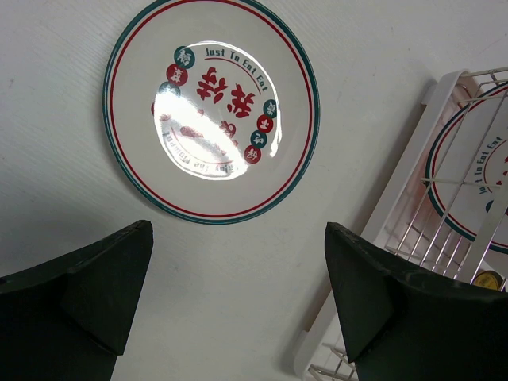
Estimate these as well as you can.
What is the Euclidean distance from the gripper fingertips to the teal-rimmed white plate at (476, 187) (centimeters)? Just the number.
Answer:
30.2
